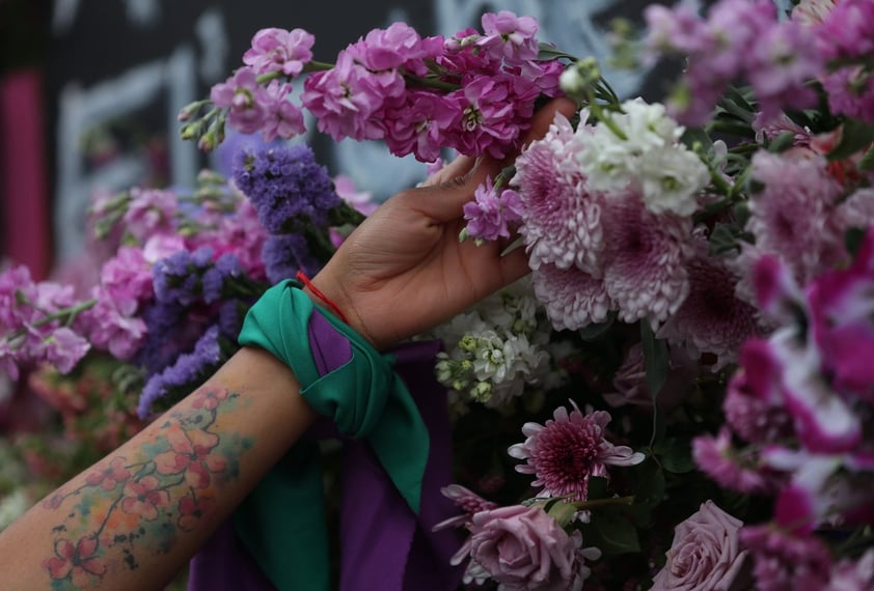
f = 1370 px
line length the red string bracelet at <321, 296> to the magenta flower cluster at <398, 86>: 5.9 in
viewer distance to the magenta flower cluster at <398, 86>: 32.5 in
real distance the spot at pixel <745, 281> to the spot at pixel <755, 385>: 3.2 in
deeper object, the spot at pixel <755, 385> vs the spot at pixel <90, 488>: The spot at pixel <90, 488>
